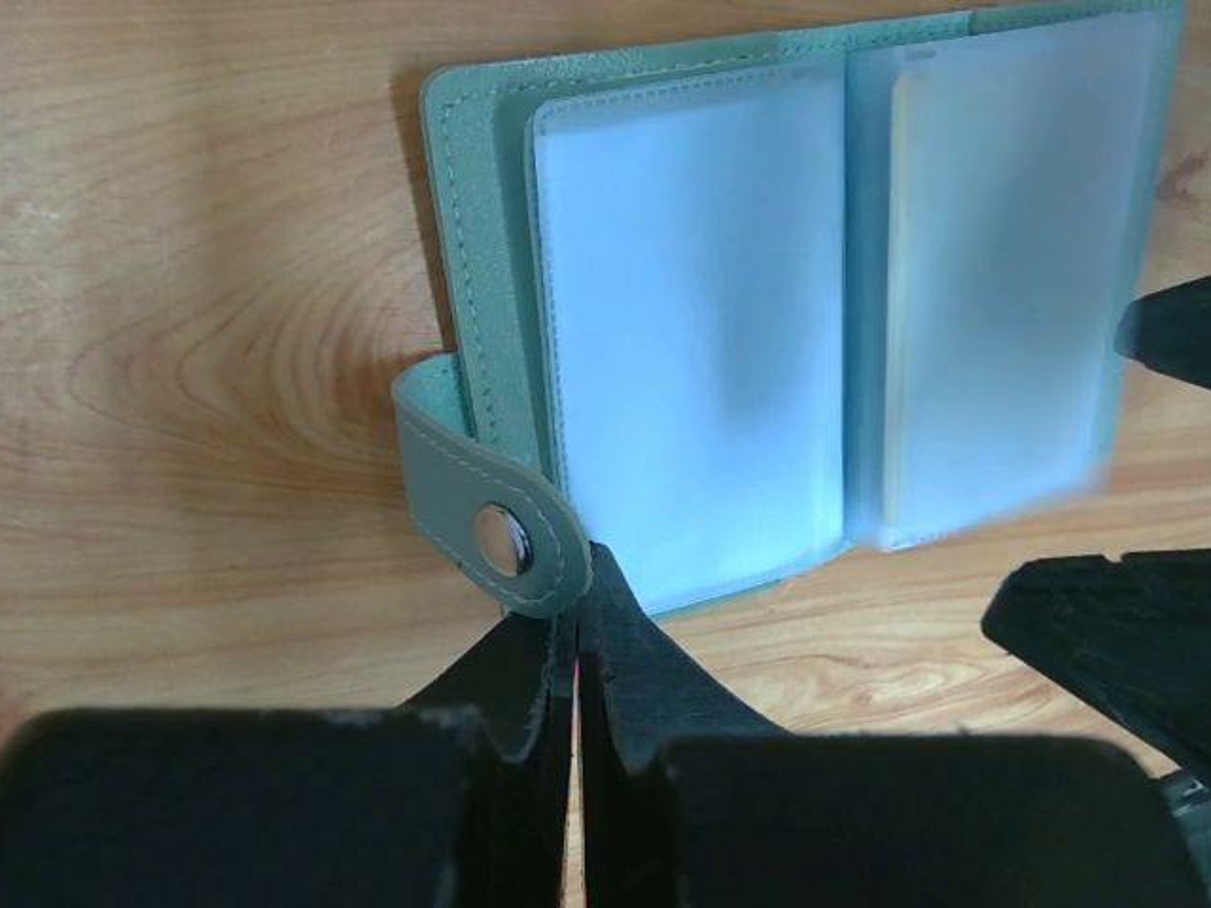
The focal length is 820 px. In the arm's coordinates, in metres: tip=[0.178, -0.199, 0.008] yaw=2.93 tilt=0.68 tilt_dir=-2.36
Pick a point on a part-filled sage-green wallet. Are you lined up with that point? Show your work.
Part-filled sage-green wallet: at (795, 231)
Spot straight below the gripper: (564, 546)
Offset right in the picture: about 0.037 m
Offset up in the picture: about 0.058 m
Picture right, in the arm's axes = (cos(yaw), sin(yaw)) = (cos(2.93), sin(2.93)) = (-0.978, 0.210)
Picture up, in the arm's axes = (-sin(yaw), cos(yaw)) = (-0.210, -0.978)
Move = offset right * picture right + offset up * picture up = 0.037 * (-0.978, 0.210) + 0.058 * (-0.210, -0.978) = (-0.048, -0.049) m
Goal = tip + move = (0.178, -0.199) + (-0.048, -0.049) = (0.130, -0.248) m
Length of the move = sqrt((-0.048)^2 + (-0.049)^2) = 0.069 m
Lined up (within 0.02 m)? 0.069 >= 0.02, so no
